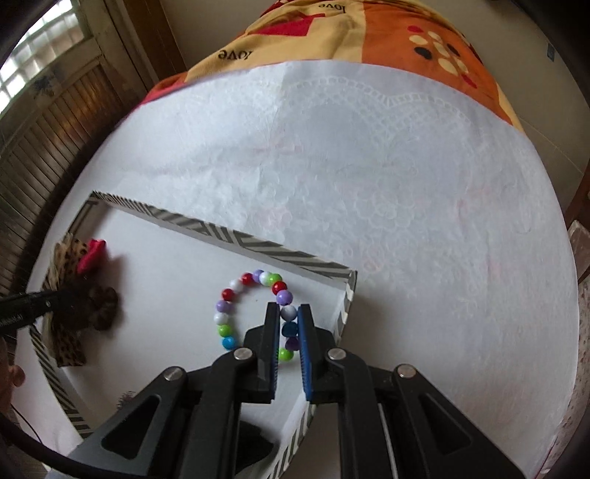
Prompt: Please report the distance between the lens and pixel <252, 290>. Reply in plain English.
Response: From the lens, pixel <252, 290> is about 6.3 in away.

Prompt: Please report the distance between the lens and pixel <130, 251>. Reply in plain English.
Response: From the lens, pixel <130, 251> is about 7.8 in away.

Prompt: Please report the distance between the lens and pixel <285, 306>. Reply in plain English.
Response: From the lens, pixel <285, 306> is about 5.1 in away.

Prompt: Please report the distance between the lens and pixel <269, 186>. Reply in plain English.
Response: From the lens, pixel <269, 186> is about 7.9 in away.

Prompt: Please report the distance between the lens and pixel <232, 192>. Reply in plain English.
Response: From the lens, pixel <232, 192> is about 8.2 in away.

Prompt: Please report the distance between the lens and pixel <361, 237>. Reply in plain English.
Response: From the lens, pixel <361, 237> is about 6.7 in away.

